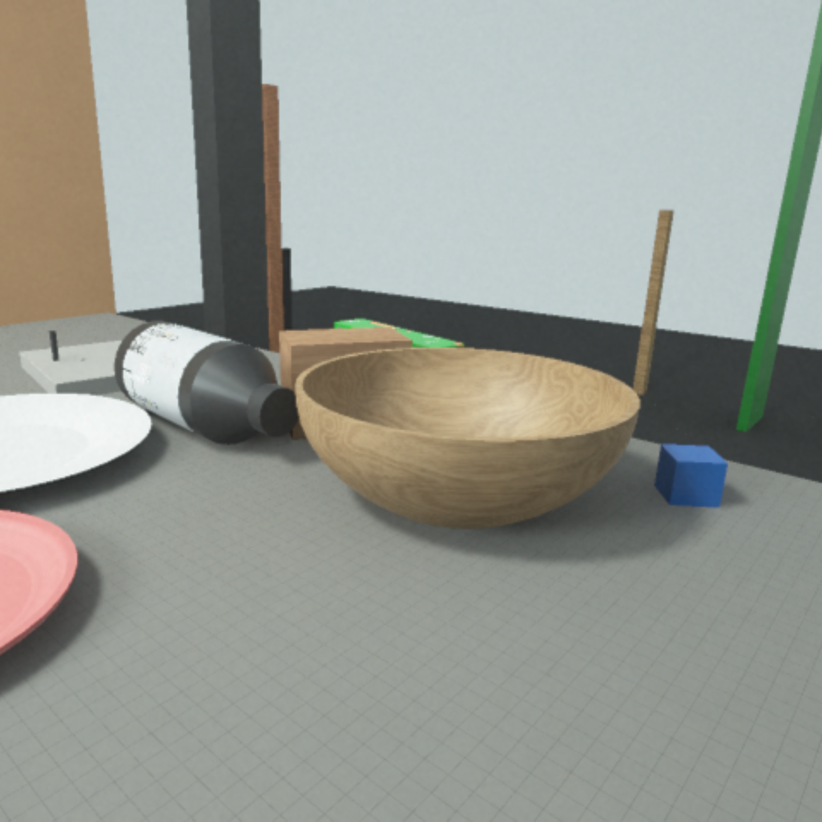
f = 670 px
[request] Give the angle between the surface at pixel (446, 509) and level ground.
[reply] 49°
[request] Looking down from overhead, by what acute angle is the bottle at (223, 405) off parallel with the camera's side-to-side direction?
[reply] 42°
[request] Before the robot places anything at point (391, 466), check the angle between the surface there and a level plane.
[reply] 75°
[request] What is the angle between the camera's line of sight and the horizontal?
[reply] 18°
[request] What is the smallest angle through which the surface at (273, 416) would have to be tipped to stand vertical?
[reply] 0°
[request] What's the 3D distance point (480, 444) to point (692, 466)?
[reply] 14.9 centimeters
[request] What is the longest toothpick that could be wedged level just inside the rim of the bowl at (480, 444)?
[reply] 16.7 centimeters
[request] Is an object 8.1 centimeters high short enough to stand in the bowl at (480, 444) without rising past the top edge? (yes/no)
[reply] no
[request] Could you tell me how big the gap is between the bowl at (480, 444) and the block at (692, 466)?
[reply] 3.3 centimeters
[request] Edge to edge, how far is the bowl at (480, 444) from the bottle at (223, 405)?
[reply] 1.5 centimeters
